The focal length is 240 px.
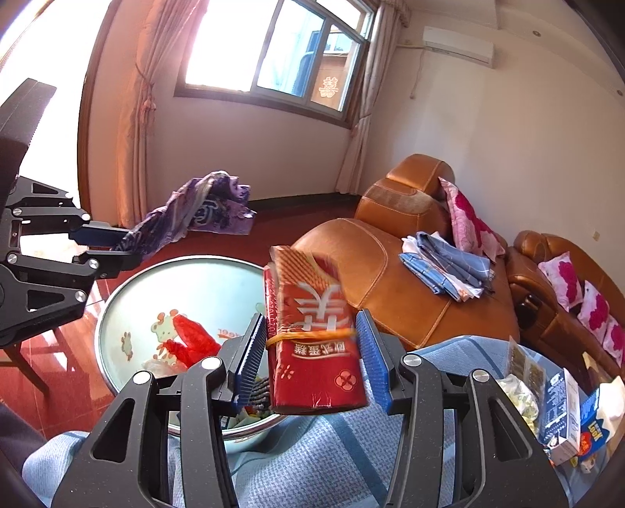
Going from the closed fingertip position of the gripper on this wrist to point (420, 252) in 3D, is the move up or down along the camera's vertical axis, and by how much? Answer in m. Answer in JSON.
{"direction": "up", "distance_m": 0.053}

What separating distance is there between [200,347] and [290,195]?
1988 mm

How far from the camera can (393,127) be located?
2245mm

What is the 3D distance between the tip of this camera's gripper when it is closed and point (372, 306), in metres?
0.65

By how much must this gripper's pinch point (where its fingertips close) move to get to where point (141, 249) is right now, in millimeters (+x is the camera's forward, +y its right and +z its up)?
(23, -129, 42)

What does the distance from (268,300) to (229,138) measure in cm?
158.2

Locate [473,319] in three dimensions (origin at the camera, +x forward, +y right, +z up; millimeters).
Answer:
(654, 552, -210)

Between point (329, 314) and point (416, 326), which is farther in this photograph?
point (416, 326)

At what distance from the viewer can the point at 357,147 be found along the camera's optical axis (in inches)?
90.62

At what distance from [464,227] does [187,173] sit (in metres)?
1.66

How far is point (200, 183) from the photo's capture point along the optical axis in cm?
16.9

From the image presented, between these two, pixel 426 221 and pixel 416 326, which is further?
pixel 426 221

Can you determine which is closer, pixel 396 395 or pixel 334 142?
pixel 396 395

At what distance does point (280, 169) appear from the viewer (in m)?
1.88

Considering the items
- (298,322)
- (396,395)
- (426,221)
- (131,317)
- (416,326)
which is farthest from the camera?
(426,221)

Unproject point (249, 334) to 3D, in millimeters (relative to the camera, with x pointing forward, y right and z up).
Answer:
(96, -25, -33)

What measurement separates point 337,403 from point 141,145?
1306 millimetres

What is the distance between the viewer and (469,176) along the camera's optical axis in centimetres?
191.3

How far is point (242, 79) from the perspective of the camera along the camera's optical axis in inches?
48.35

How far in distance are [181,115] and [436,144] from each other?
2.28m

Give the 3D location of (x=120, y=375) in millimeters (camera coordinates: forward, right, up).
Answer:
(147, -170, -107)

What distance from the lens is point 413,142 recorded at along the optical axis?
7.130 ft

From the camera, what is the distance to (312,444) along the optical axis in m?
0.12

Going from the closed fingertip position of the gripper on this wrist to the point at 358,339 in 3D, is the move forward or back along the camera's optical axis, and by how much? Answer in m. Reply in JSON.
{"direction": "back", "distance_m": 0.021}

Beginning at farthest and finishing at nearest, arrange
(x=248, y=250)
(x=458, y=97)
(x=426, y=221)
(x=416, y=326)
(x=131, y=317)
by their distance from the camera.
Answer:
(x=458, y=97), (x=248, y=250), (x=426, y=221), (x=416, y=326), (x=131, y=317)

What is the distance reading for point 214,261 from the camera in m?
0.28

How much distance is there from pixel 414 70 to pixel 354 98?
2.701 ft
